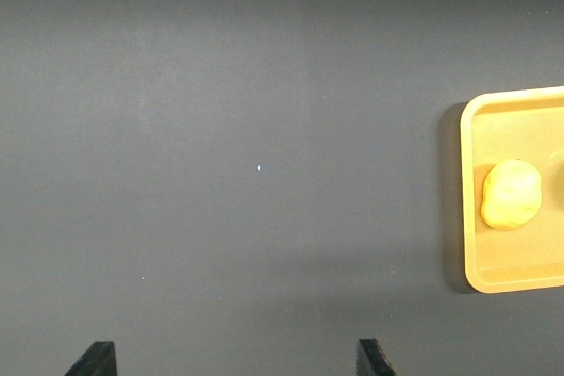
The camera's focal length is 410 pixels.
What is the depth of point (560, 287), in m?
0.582
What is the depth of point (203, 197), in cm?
55.3
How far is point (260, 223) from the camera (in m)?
0.559
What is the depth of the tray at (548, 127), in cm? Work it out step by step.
True size ≈ 26.0 cm
Edge pixels: (530, 90), (536, 286)
Size in pixels = √((536 − 530)² + (286 − 90)²) = 196 px
Distance from the camera = focal length × true size / size in pixels = 410 × 26.0 / 196 = 54.4 cm
